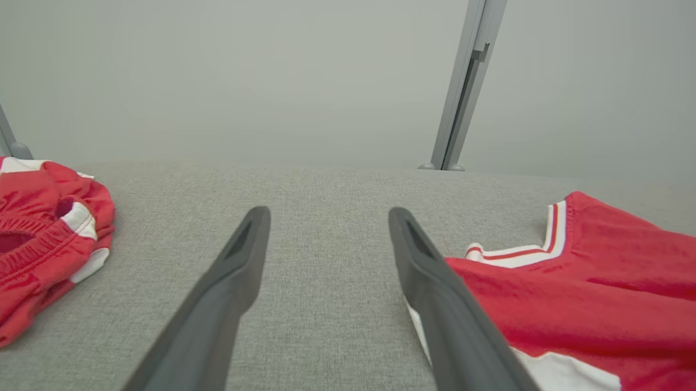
The distance from the camera to point (x=665, y=164) is 73.7 cm.
Of point (x=219, y=149) and point (x=42, y=261), the camera is closer to point (x=42, y=261).
Taking depth into account, point (x=42, y=261) and point (x=666, y=186) are 70.9 cm apart.
When point (x=666, y=186) and point (x=590, y=87) are compared by distance to the camera, the closer is point (x=666, y=186).
The camera's distance to point (x=268, y=350) comes out to 17.9 cm.
